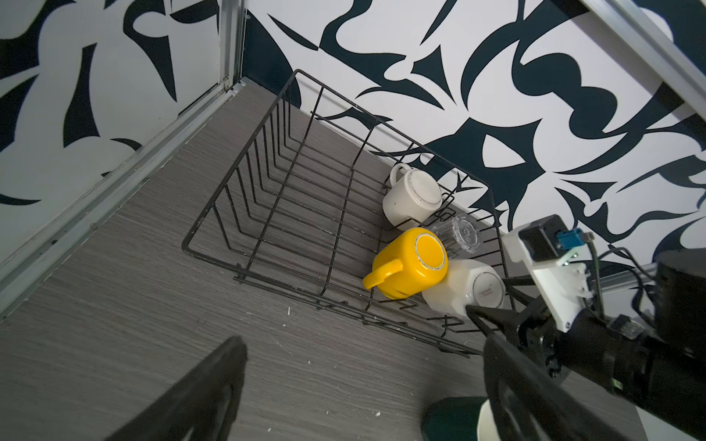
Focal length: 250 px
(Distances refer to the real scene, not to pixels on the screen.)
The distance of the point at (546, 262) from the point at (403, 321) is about 0.24 m.
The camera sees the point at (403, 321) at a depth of 0.41 m.
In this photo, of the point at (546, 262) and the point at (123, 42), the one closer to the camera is the point at (546, 262).
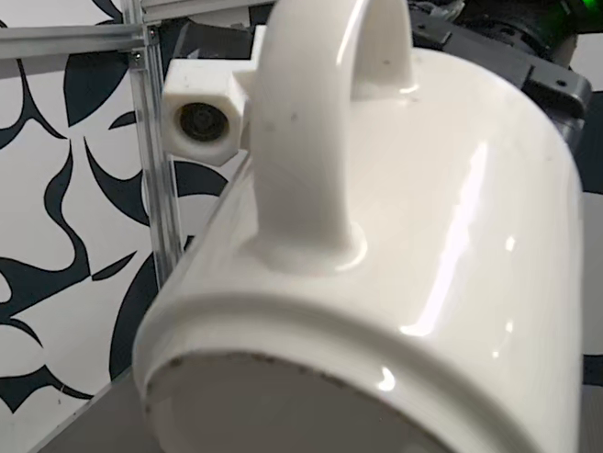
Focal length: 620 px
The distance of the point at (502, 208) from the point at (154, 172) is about 0.86 m.
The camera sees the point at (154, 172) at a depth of 0.94 m.
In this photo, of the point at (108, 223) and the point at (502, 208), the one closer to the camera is the point at (502, 208).
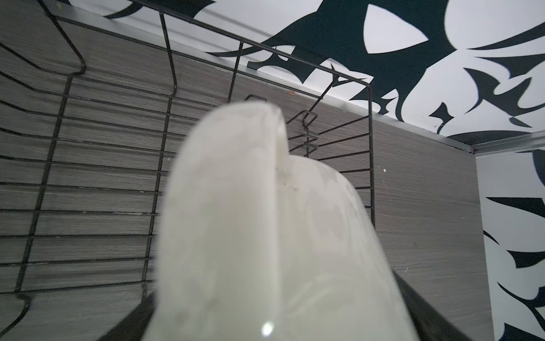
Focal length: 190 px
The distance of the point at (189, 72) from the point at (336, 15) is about 0.24 m.
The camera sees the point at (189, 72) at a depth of 0.31 m.
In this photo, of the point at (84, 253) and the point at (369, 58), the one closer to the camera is the point at (84, 253).
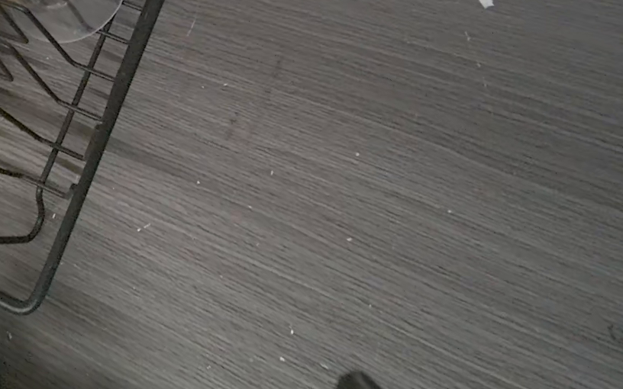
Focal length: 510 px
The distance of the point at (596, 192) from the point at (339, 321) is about 0.15 m.
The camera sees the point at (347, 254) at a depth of 0.32 m.
